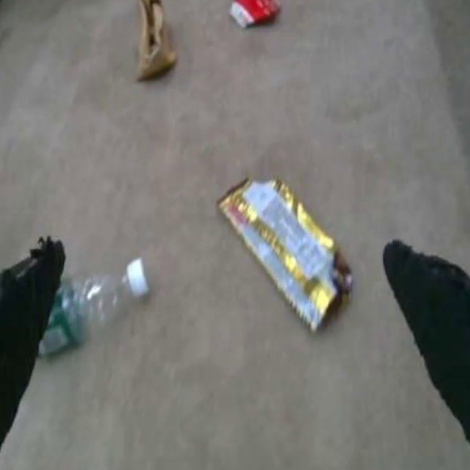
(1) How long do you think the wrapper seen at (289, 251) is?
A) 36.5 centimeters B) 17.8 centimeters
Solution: B
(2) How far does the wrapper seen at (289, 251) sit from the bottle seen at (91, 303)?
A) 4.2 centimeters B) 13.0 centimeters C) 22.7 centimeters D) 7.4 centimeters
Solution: C
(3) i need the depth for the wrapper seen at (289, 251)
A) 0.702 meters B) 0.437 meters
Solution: B
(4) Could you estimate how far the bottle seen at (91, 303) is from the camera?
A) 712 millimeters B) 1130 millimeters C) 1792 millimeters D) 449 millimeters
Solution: D
